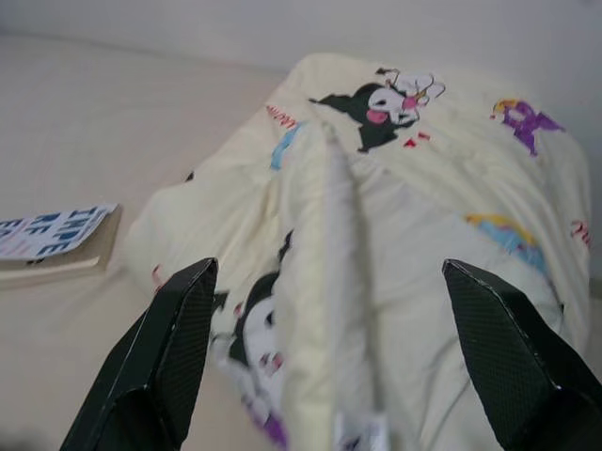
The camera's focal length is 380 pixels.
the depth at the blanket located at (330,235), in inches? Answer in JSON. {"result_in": 13.1}
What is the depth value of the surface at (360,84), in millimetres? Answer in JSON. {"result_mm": 752}
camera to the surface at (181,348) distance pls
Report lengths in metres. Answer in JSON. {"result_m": 0.080}
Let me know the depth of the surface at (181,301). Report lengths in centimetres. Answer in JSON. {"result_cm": 8.5}
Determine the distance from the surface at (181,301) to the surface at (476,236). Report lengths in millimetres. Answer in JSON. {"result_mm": 410}
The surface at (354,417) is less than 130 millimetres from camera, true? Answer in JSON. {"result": false}
